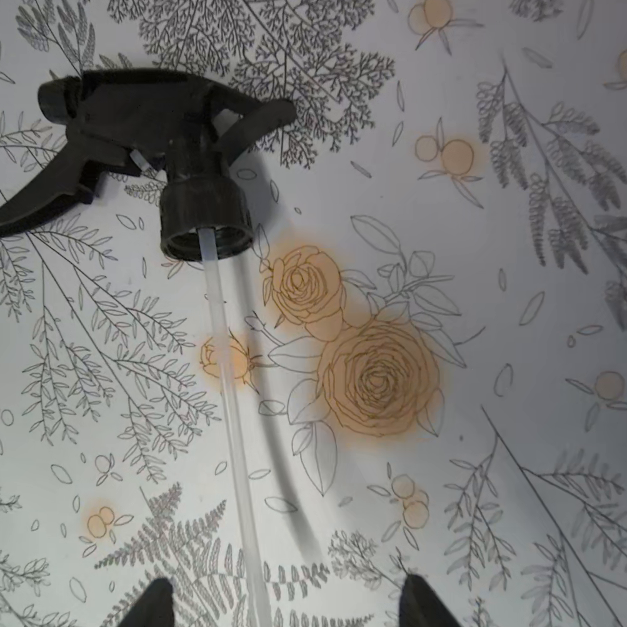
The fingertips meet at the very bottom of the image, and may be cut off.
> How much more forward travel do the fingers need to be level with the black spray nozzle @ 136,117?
10.2cm
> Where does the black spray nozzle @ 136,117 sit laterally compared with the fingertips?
Left: 5.2cm
